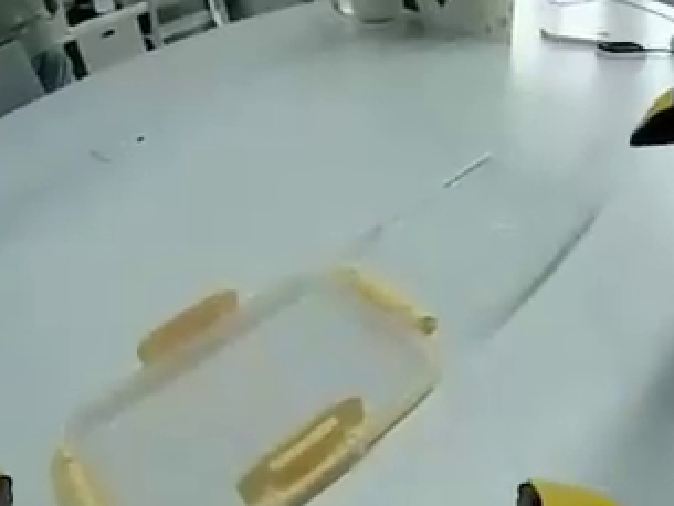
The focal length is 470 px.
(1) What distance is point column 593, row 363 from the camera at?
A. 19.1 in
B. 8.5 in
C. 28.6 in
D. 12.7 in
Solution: B
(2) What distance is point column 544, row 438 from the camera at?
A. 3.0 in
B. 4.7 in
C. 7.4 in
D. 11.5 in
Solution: C
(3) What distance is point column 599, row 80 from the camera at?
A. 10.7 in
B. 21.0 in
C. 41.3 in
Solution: B
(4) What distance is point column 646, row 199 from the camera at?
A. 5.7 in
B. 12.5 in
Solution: B
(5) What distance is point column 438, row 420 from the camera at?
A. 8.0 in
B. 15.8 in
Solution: A
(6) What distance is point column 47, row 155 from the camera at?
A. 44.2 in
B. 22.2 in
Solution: B
